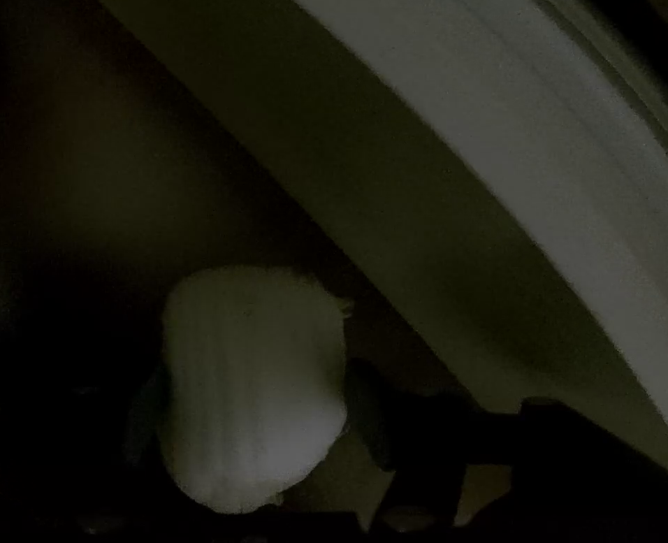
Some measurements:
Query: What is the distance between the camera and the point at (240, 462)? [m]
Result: 0.119m
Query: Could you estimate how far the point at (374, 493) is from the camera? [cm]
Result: 17.4cm
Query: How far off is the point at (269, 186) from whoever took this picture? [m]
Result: 0.194m
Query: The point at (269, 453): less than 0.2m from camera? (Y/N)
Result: Y
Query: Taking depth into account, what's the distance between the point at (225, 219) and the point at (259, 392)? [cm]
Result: 8.5cm
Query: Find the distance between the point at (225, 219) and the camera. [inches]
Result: 7.4in
